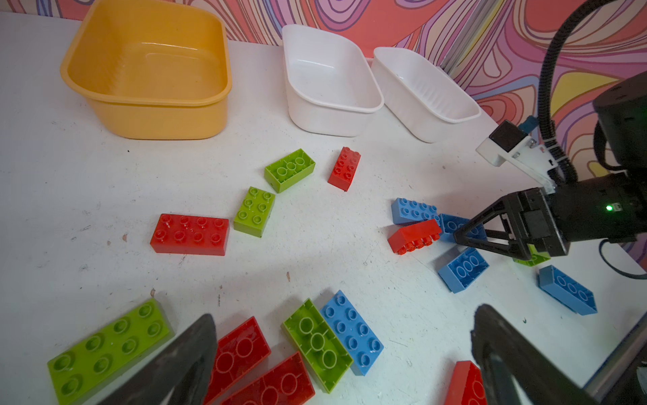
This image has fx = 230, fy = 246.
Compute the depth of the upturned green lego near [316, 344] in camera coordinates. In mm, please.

205mm

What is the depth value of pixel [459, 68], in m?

0.77m

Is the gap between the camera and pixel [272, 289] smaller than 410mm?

yep

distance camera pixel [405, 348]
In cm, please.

24cm

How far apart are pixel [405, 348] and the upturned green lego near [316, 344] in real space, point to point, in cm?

10cm

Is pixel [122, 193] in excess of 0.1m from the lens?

yep

